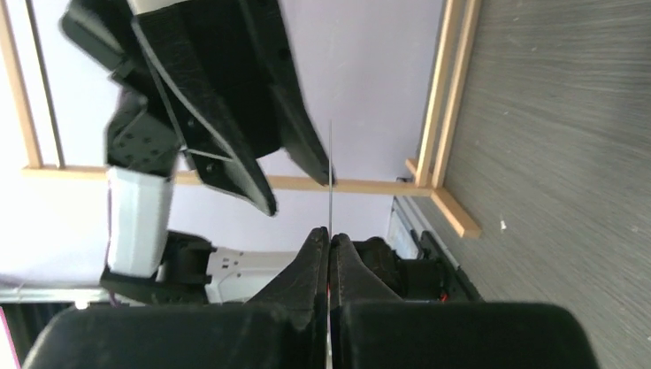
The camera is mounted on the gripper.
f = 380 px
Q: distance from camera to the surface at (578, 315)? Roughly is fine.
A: 0.30 m
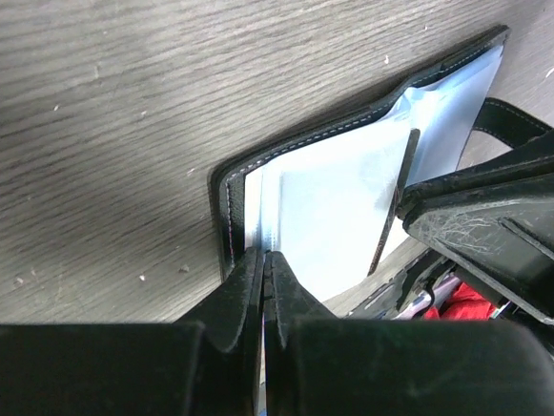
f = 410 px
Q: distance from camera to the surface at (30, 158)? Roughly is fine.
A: 0.08 m
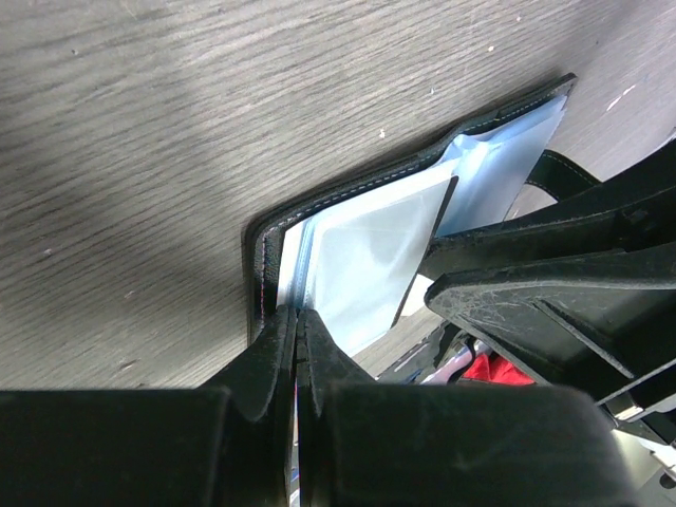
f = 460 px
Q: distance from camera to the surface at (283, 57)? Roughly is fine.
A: 0.09 m
